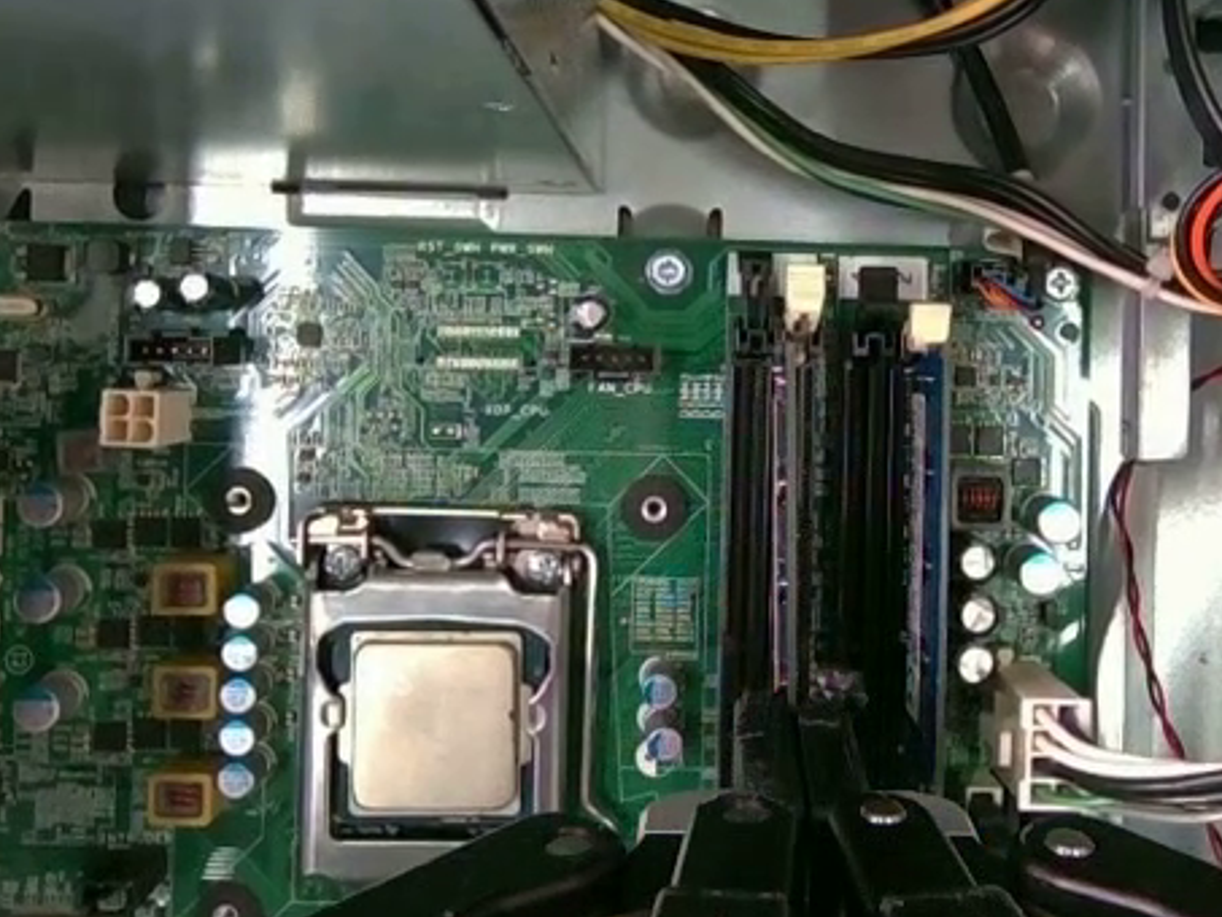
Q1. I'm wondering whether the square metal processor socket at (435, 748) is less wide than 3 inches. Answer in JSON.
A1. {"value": true}

